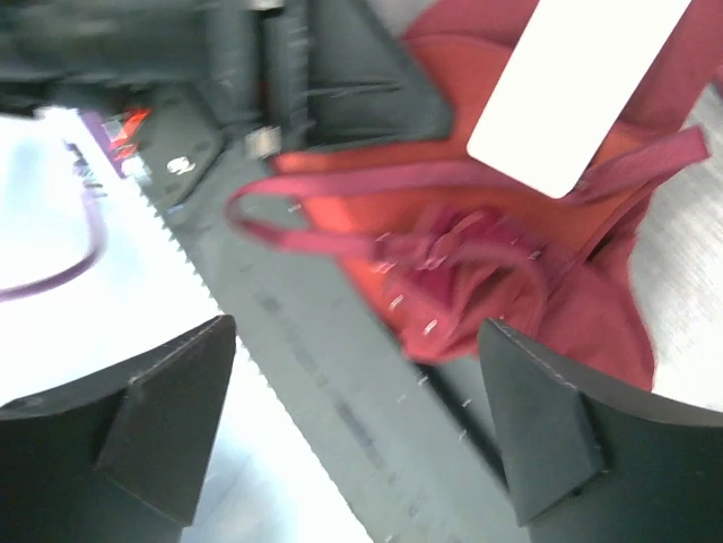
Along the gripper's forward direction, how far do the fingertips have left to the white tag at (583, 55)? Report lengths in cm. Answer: 8.1 cm.
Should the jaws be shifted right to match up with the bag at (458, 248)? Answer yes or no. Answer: Yes.
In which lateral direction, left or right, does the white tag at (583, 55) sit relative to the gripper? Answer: Right.
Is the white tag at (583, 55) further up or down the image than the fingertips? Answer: Up.
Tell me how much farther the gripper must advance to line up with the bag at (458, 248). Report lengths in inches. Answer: 1.3 in.
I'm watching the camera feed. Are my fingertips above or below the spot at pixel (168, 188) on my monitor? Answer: Below.
